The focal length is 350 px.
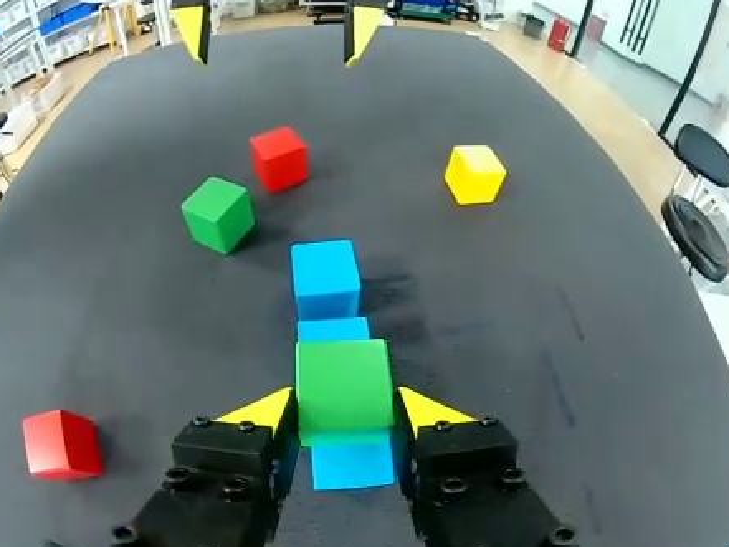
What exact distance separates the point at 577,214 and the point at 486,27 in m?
4.092

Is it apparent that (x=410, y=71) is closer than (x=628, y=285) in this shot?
No

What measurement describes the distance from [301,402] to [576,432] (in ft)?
0.505

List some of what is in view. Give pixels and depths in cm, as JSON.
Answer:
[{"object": "green cube", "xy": [344, 384], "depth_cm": 9.9}]

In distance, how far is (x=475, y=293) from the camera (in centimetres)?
19.8

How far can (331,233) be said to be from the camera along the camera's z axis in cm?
21.5

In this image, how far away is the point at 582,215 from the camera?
9.78 inches

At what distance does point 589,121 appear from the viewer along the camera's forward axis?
2022 mm

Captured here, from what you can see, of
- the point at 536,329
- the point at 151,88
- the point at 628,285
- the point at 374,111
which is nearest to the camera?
the point at 536,329

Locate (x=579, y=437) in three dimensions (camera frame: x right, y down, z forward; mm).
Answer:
(118, 90, 150)

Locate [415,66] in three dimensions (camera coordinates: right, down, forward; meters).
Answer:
(0.065, -0.256, 0.376)

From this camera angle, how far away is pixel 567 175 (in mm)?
278

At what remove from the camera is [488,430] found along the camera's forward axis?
2.94 inches

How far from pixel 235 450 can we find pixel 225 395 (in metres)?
0.099

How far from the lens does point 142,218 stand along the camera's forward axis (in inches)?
8.26

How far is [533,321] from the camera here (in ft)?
0.623

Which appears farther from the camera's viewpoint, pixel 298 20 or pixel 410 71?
pixel 298 20

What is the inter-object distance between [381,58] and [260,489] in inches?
17.94
